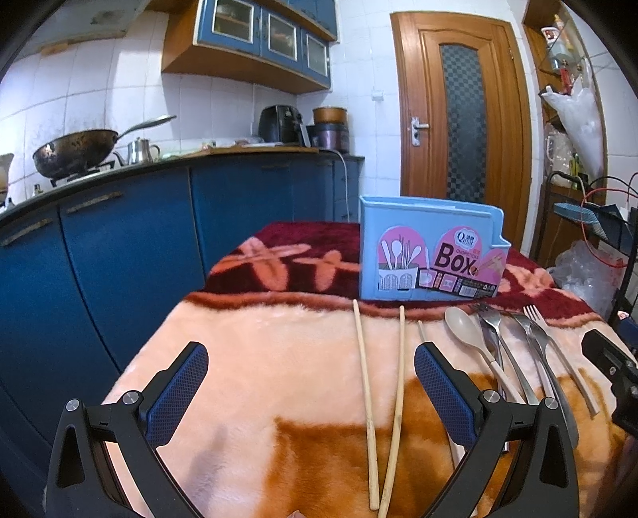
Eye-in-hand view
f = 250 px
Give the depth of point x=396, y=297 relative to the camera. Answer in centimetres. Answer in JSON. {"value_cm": 26.1}
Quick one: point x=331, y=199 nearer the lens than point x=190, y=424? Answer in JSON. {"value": false}
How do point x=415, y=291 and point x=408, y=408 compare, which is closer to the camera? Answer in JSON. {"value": "point x=408, y=408"}
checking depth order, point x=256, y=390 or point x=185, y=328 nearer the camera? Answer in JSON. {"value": "point x=256, y=390"}
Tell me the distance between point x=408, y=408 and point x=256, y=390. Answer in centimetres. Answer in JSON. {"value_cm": 10.4}
